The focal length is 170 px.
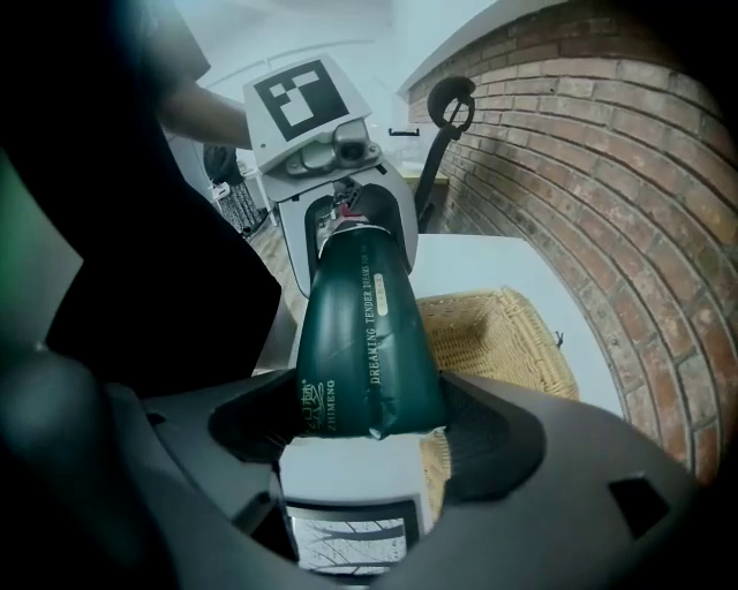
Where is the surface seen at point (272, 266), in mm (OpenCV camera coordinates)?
(-944, -243, 1533)

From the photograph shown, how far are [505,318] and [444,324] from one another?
0.079m

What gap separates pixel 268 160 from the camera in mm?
90

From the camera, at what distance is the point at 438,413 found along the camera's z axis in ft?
0.222

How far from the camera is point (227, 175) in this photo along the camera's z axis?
1.342 meters

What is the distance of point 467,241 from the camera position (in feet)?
1.352

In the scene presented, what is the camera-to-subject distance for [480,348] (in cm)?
22.2

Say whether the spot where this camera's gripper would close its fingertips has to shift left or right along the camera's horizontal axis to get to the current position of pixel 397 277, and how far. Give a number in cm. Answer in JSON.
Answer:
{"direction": "right", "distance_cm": 2.4}

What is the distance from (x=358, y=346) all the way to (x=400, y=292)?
4.3cm

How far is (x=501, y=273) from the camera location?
33.0 centimetres

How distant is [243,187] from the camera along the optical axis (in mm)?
1611

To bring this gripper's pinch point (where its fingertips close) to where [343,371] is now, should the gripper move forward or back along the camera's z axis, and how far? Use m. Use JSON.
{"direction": "back", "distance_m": 0.029}

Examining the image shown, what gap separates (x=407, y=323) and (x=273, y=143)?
14.2 centimetres

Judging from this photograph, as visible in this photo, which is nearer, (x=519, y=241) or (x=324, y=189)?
(x=324, y=189)

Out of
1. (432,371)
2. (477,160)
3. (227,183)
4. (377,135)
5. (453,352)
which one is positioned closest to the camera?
(432,371)

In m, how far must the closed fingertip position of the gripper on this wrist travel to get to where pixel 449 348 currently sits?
0.169

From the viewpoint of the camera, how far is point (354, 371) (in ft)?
0.255

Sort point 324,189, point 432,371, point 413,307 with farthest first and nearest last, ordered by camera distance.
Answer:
point 324,189 → point 413,307 → point 432,371

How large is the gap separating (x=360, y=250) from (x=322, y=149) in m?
0.081

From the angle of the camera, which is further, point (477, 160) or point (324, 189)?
point (477, 160)

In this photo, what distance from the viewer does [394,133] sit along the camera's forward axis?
0.749 meters

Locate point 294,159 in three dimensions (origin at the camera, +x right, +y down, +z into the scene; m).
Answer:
(-0.056, -0.098, 0.104)

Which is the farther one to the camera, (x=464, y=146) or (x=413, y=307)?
(x=464, y=146)

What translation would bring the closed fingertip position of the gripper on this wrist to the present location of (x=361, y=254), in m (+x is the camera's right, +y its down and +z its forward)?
(0.000, -0.080, 0.016)

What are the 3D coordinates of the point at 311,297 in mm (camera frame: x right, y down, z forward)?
(-39, 4, 111)

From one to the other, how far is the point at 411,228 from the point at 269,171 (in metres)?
0.129

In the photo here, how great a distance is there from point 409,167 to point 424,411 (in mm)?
1260
